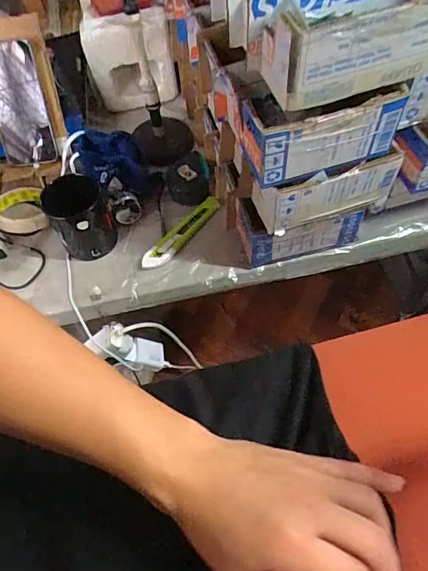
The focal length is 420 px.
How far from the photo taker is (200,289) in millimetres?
603

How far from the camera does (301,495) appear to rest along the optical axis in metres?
0.249

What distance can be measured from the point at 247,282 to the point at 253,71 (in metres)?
0.283

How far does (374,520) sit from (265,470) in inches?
2.69

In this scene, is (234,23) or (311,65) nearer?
(311,65)

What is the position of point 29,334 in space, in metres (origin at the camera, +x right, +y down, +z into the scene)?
(-0.114, 0.030, 0.261)

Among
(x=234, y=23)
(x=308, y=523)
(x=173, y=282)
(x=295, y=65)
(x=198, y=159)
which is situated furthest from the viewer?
(x=198, y=159)

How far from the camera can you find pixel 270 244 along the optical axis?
0.545 m

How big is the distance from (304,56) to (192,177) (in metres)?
0.322

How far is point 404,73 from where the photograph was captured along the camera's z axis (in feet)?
1.285

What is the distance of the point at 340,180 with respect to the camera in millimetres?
464

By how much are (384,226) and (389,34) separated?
30.7 cm

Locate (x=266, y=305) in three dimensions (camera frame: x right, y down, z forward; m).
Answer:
(0.168, 0.065, 1.353)

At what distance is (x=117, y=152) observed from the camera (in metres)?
0.612

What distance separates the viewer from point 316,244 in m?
0.575

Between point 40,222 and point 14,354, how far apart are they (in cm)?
43.0

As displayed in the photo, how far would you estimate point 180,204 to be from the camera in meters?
0.654

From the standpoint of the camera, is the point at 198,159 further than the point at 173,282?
Yes

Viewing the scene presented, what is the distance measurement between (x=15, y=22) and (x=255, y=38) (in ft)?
1.385

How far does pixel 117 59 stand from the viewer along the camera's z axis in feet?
2.292

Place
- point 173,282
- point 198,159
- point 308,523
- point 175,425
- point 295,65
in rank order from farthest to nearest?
point 198,159 > point 173,282 > point 295,65 > point 175,425 > point 308,523

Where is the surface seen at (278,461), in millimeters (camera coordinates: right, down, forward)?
(42, 114, 272)

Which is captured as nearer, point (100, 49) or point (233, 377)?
point (233, 377)
